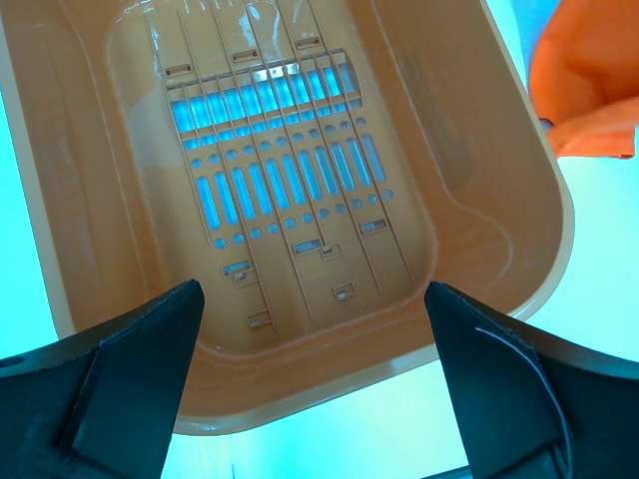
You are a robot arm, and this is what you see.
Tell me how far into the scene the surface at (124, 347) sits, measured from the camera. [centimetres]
approximately 9.1 centimetres
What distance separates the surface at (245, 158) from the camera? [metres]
approximately 0.356 metres
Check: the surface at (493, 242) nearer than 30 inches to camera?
yes
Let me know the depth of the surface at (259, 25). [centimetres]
approximately 37.9 centimetres
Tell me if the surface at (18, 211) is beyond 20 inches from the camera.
no
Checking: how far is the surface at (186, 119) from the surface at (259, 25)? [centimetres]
approximately 12.1 centimetres
